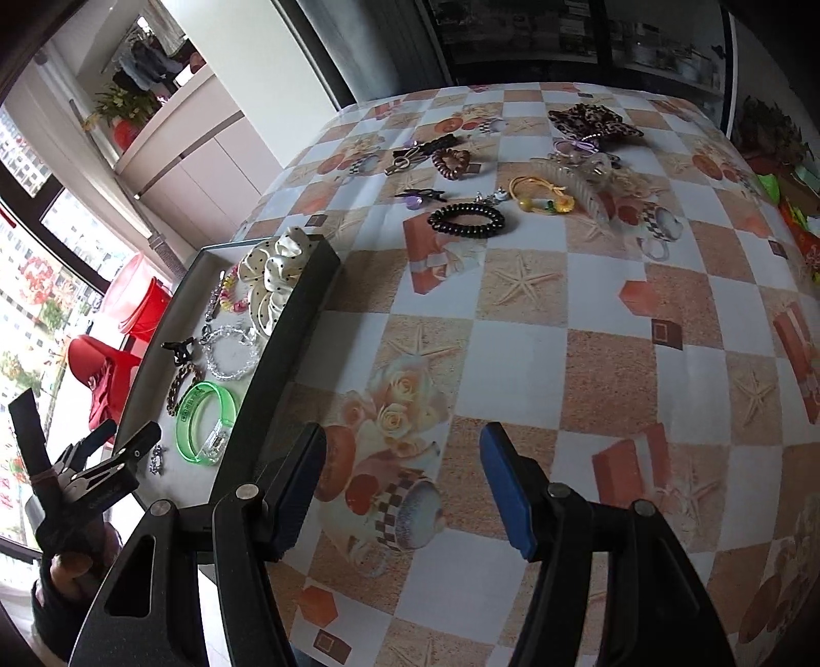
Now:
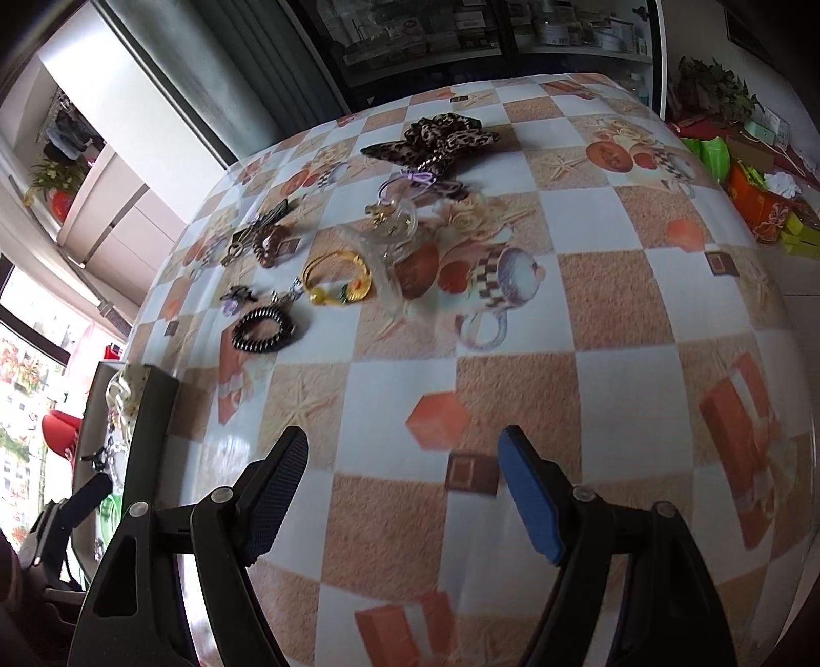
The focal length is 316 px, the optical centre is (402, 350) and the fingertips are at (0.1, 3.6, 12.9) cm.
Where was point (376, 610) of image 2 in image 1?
[611, 449]
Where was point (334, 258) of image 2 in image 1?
[530, 182]
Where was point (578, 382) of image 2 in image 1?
[711, 291]
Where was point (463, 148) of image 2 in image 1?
[617, 133]
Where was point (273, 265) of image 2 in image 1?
[458, 178]
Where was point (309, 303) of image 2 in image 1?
[516, 207]
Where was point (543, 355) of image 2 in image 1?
[691, 271]
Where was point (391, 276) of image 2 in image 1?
[597, 201]
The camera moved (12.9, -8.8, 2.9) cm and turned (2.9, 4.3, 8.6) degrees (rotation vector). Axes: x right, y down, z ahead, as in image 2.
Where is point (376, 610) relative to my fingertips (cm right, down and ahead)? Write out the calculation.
In image 1: (611, 449)
Lens distortion: too large to triangulate
Depth ≈ 12.1 cm
Right of the camera ≈ -1.3 cm
Down from the camera ≈ 13.3 cm
Offset = (right, down, depth) − fingertips = (-1.3, 13.3, 12.1) − (0.1, 3.6, 12.9) = (-1.4, 9.7, -0.8) cm
Between the fingers? no
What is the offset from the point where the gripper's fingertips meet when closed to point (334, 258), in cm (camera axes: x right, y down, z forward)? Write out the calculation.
In image 1: (530, 182)
Lens distortion: too large to triangulate
Depth ≈ 23.7 cm
Right of the camera ≈ -5.3 cm
Down from the camera ≈ -7.3 cm
Offset = (right, down, depth) − fingertips = (-5.3, -7.3, 23.7) − (0.1, 3.6, 12.9) = (-5.4, -10.9, 10.8) cm
Between the fingers? no
